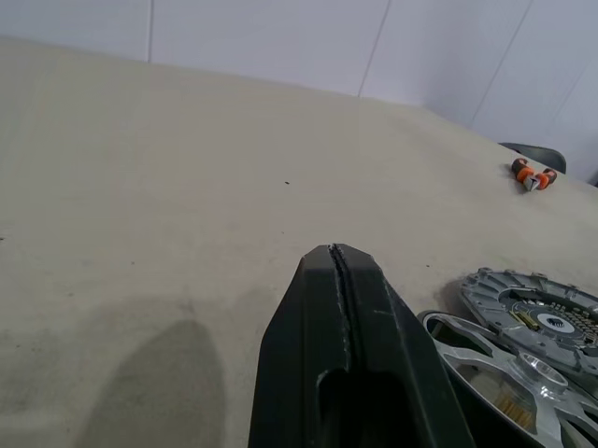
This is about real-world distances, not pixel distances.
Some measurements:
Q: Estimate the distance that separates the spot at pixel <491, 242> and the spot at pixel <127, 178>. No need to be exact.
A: I'd say 0.25 metres.
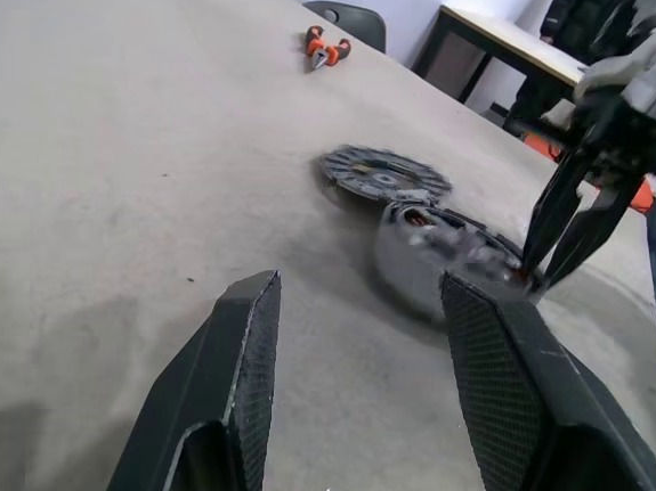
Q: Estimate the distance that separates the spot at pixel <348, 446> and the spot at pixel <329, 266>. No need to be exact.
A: I'd say 0.09 metres.
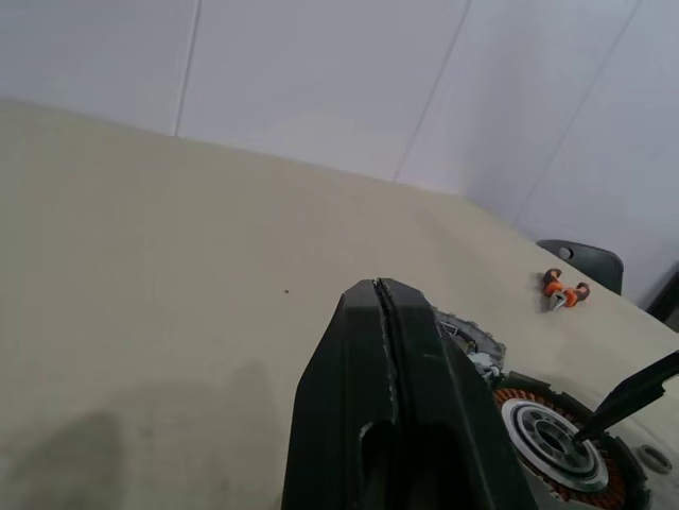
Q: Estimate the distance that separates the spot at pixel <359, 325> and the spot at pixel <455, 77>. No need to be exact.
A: I'd say 0.75 metres.
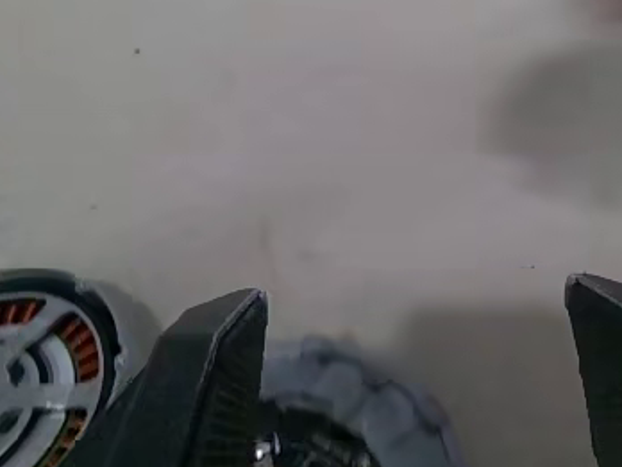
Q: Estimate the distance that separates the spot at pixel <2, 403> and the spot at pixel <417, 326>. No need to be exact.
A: I'd say 0.10 metres.
